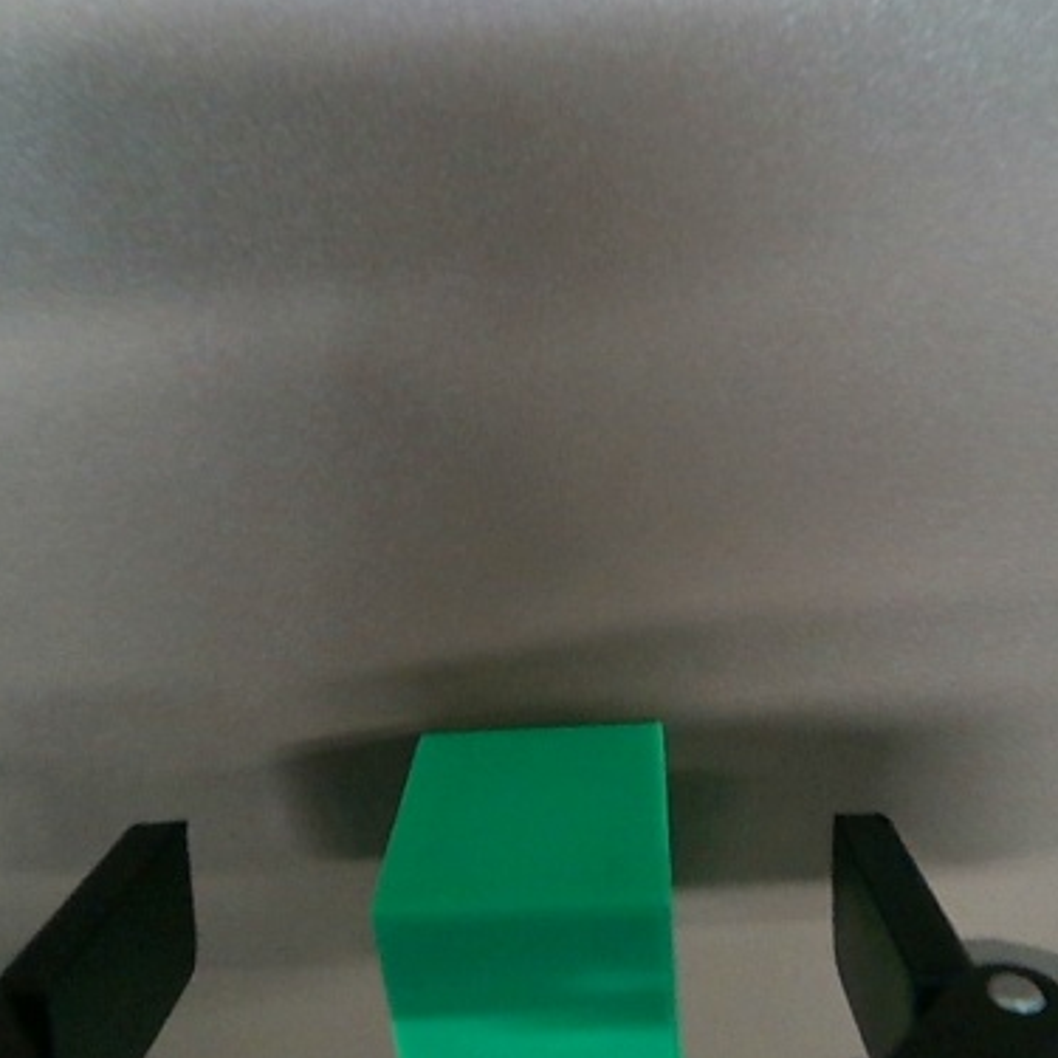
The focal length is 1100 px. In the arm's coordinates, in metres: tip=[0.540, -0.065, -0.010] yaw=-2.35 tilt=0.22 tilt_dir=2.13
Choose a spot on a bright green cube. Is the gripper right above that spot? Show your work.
Bright green cube: pixel (526, 887)
Where the gripper would land: (513, 836)
Gap right in the picture ≈ 0.006 m
Gap up in the picture ≈ 0.023 m, ignoring height (the point only appears below the landing spot because of the viewpoint)
Picture right, in the arm's axes = (cos(yaw), sin(yaw)) = (cos(-2.35), sin(-2.35)) = (-0.703, -0.711)
Picture up, in the arm's axes = (-sin(yaw), cos(yaw)) = (0.711, -0.703)
Move = gap right × picture right + gap up × picture up = 0.006 × (-0.703, -0.711) + 0.023 × (0.711, -0.703) = (0.012, -0.020) m
Goal = tip + move = (0.540, -0.065) + (0.012, -0.020) = (0.552, -0.085) m
Distance to move = √(0.012² + (-0.020)²) = 0.023 m
Lined up (within 0.02 m)? 0.023 ≥ 0.02, so no
